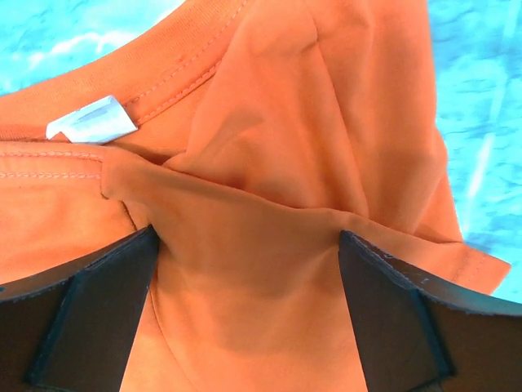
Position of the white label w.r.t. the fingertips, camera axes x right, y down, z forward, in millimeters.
(-58, -49, -20)

